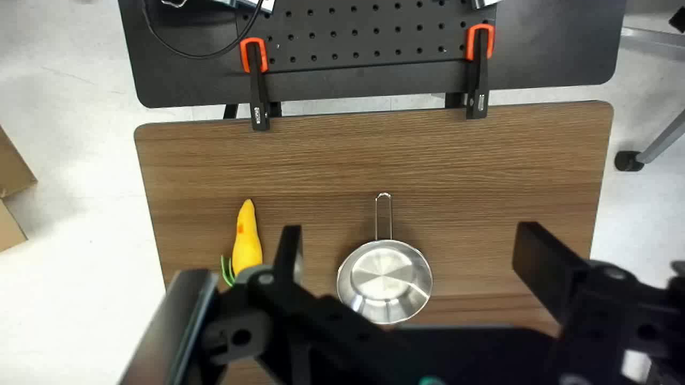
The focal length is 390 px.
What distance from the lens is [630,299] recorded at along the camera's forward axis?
0.11 m

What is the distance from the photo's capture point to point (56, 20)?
3.667 ft

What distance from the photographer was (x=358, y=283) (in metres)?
0.58

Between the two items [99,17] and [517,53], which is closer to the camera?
[517,53]

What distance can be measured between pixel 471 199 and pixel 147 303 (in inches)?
51.95

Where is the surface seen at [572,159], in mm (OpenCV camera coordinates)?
(307, -46, 525)

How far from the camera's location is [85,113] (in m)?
1.21

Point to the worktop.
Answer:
(375, 150)

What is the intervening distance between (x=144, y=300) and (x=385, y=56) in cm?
135.6

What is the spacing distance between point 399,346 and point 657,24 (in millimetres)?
1383

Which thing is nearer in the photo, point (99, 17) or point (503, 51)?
point (503, 51)

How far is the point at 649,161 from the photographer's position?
3.700 ft

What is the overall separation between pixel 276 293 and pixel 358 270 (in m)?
0.47

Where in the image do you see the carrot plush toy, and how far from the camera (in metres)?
(247,237), 0.529 metres

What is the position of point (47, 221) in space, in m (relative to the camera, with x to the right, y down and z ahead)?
(-1.003, 0.095, 1.335)

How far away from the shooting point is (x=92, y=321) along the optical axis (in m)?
1.47

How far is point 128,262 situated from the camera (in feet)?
4.53

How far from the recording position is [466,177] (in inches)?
21.10

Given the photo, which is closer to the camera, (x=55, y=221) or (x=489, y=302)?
(x=489, y=302)

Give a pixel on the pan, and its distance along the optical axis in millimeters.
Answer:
[384,281], 577 millimeters
